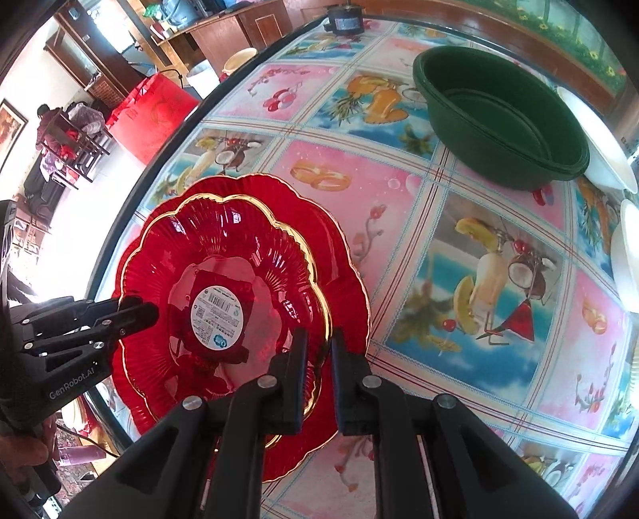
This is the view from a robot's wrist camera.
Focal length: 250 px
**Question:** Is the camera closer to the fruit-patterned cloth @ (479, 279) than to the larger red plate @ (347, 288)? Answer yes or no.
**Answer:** no

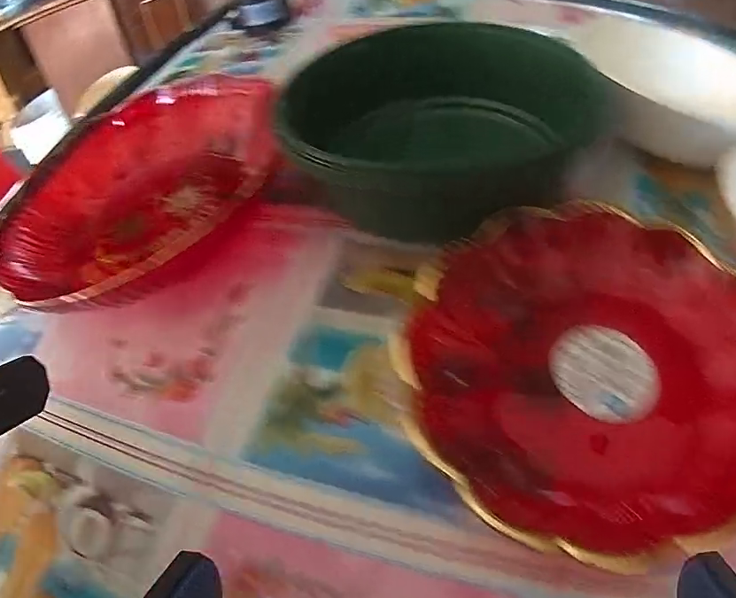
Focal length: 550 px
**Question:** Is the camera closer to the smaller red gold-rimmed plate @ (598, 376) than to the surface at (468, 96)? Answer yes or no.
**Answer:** yes

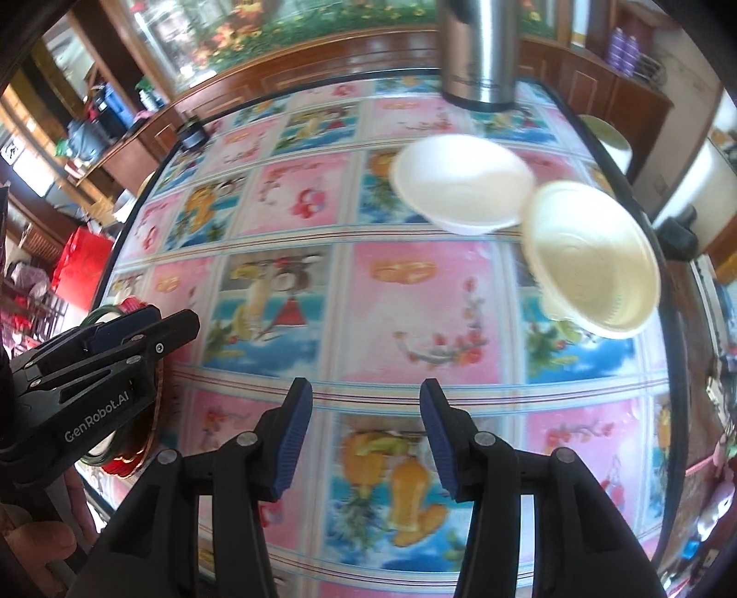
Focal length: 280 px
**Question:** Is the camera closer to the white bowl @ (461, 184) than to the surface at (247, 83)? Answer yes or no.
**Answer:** yes

